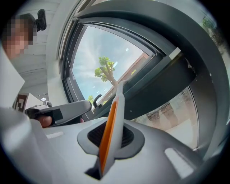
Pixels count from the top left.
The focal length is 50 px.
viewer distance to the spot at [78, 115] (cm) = 9
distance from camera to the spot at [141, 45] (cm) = 13
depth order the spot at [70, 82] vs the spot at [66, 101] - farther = spot at [70, 82]
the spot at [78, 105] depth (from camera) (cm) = 9
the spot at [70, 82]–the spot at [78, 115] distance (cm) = 88
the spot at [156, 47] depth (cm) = 9
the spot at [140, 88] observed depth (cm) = 13
